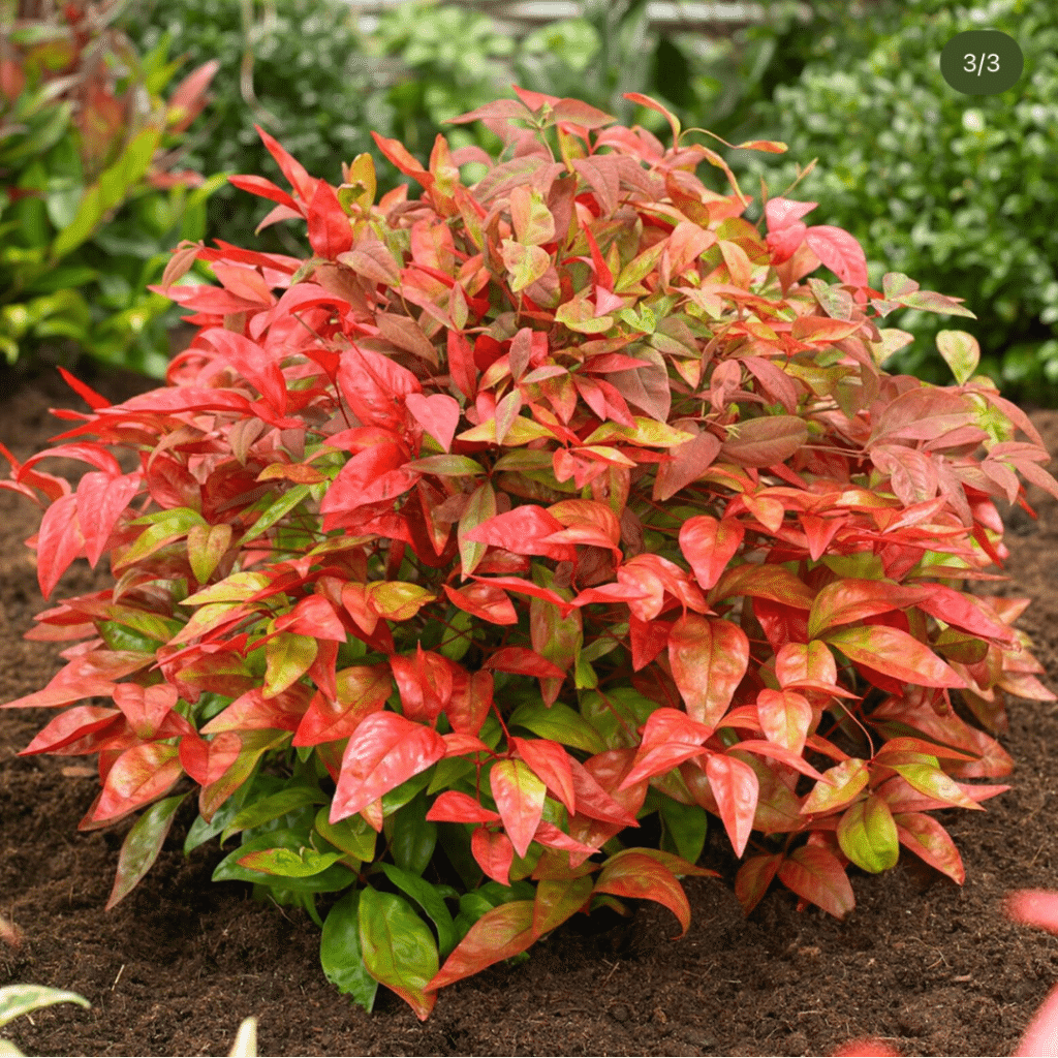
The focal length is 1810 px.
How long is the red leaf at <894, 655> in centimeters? Approx. 5.9cm.
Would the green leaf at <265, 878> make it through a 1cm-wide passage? No.
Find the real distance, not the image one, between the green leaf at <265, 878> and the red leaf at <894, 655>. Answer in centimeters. Approx. 29.1cm.
